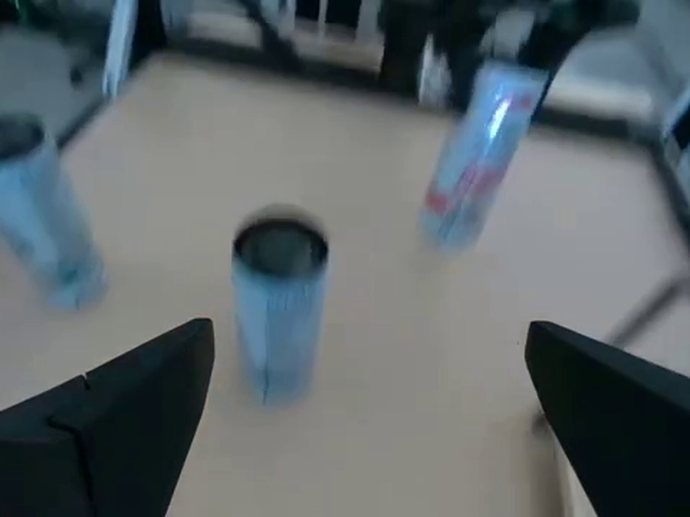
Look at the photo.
So how much further back is pixel 636,148 than pixel 114,267, then?
Options: 10 inches | 19 inches | 35 inches | 65 inches

10 inches

So how much further back is pixel 375,114 than pixel 419,427, then?
Options: 8 inches | 12 inches

12 inches

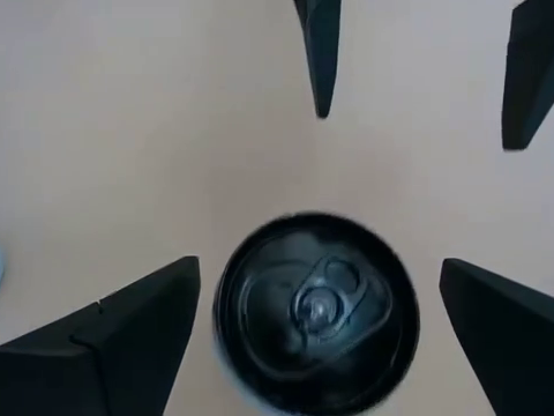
So how much further back is pixel 399,84 than pixel 7,254, then?
Options: 4 inches | 2 inches

4 inches

So how much further back is pixel 211,84 than pixel 249,302, then?
Options: 9 inches | 16 inches | 27 inches

9 inches

